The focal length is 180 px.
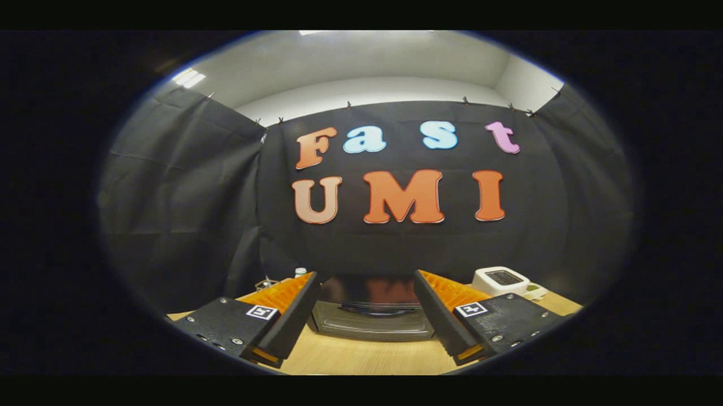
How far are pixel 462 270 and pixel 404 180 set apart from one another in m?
0.57

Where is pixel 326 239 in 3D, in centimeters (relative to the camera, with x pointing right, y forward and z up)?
(-20.3, 92.6, -17.4)

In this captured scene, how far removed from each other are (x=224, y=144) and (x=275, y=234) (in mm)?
740

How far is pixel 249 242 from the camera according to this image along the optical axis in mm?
944

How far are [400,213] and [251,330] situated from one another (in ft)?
2.68

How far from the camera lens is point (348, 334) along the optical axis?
34.8 cm

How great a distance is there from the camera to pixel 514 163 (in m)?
0.71

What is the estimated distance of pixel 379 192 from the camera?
876mm

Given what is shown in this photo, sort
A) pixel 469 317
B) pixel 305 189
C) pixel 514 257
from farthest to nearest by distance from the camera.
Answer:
pixel 305 189 → pixel 514 257 → pixel 469 317

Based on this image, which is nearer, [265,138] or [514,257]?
[514,257]

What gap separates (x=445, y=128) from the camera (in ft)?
2.75

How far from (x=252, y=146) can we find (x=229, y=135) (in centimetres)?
22.3

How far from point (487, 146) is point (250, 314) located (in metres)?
1.08

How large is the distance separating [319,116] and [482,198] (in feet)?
3.59

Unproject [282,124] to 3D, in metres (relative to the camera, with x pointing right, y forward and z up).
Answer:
(-0.601, 1.096, 0.713)

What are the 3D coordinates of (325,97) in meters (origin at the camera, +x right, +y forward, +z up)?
(-0.467, 1.687, 1.481)

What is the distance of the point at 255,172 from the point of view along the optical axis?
3.523 ft

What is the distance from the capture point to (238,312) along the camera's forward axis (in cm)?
7.0

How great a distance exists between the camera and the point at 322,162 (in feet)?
3.22

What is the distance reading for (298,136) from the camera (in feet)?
3.43

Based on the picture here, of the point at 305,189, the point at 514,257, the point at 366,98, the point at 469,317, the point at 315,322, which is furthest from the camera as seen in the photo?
the point at 366,98

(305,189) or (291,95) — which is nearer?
(305,189)
